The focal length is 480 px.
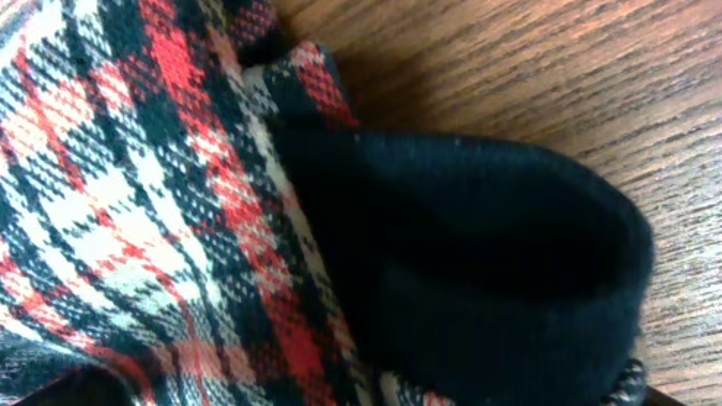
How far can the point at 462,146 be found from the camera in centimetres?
6.7

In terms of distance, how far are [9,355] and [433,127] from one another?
0.085m

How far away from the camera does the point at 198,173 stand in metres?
0.060

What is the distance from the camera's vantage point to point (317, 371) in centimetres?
6.5

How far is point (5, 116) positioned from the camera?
2.53 inches

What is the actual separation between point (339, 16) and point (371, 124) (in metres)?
0.020

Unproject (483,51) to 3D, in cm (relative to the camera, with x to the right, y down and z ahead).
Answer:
(2.1, -2.6, 8.0)

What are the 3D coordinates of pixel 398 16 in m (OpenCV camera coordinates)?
(0.006, -0.032, 0.082)

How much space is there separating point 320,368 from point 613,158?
5.9cm

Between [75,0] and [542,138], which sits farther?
[542,138]

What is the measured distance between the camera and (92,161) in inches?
2.45

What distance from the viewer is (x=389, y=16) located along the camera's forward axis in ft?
0.269

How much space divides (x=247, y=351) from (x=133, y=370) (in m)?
0.028

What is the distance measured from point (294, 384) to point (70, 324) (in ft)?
0.127

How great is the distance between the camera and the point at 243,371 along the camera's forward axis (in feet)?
0.218

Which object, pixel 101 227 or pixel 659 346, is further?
pixel 659 346

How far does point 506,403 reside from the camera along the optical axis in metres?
0.060

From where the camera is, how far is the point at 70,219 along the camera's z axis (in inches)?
2.60

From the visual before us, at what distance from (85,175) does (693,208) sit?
0.312 ft

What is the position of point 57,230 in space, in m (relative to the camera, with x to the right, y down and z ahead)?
(-0.043, 0.004, 0.067)

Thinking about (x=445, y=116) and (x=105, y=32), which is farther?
(x=445, y=116)
